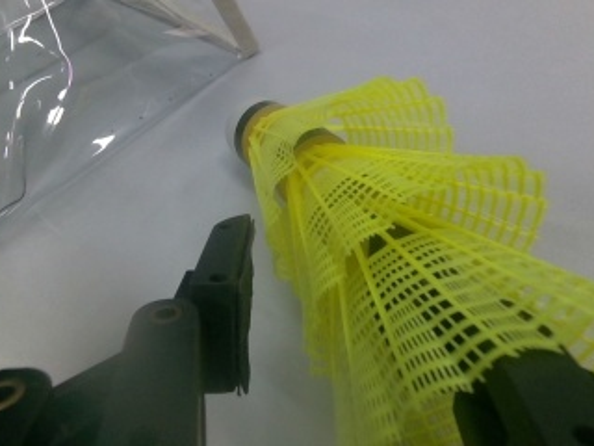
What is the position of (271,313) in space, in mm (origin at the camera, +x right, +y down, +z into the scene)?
(-8, 28, 125)

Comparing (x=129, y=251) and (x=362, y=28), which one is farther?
(x=362, y=28)

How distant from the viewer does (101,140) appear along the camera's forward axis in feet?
0.62

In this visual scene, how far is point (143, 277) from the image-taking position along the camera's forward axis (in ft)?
0.46

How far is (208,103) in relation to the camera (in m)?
0.20

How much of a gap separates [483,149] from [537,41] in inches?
3.06

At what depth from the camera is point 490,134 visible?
0.16m

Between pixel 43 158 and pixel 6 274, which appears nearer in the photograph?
pixel 6 274

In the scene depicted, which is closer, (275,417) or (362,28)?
(275,417)

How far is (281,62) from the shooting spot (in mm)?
209

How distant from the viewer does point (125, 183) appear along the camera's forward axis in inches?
6.67

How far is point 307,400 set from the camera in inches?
4.27

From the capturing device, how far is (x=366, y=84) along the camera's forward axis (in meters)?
0.18

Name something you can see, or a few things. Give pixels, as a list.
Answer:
- skirt (401, 279)

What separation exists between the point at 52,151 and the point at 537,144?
0.21 metres

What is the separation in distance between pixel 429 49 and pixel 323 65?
51 millimetres

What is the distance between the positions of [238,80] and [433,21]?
0.11 metres

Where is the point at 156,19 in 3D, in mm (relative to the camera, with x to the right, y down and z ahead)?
(-92, -133, 257)
